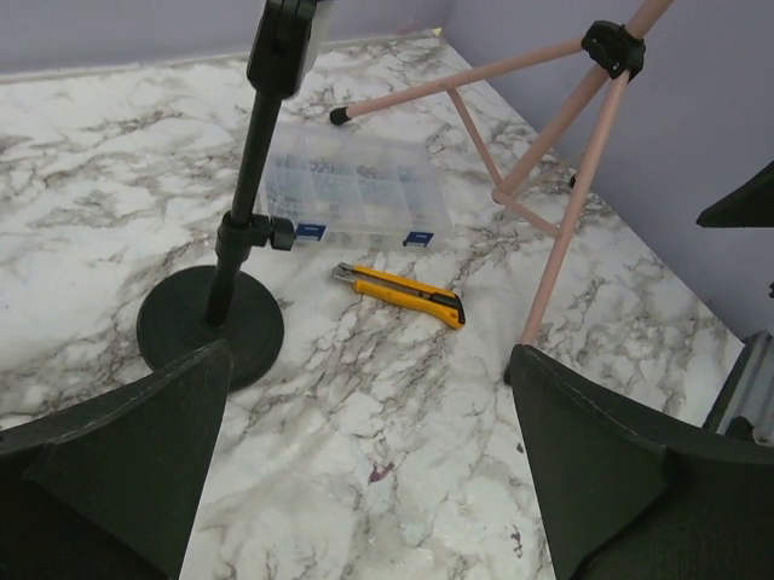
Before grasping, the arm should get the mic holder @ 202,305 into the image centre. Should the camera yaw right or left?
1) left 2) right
1
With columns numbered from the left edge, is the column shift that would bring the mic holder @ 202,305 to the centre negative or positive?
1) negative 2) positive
2
